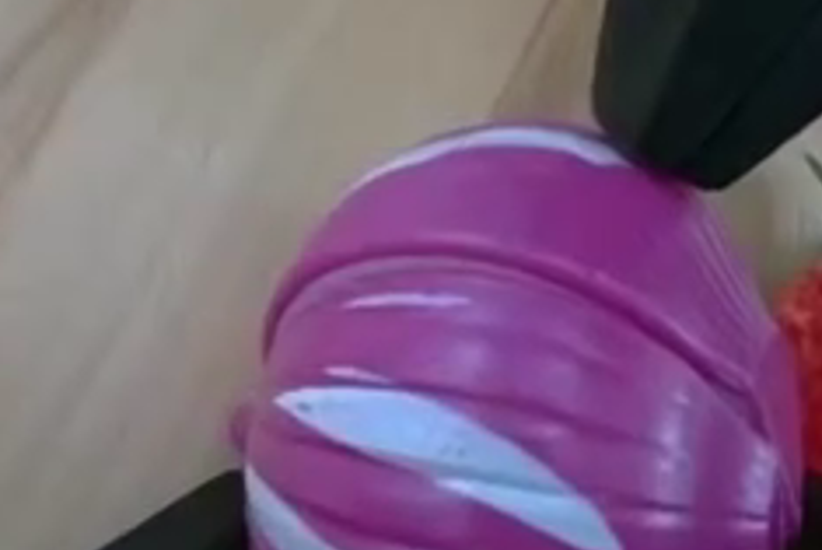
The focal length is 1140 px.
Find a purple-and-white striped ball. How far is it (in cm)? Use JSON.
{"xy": [522, 415], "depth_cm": 7.5}
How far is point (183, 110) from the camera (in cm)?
11.2
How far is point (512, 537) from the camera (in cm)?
7.4
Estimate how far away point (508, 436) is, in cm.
7.4
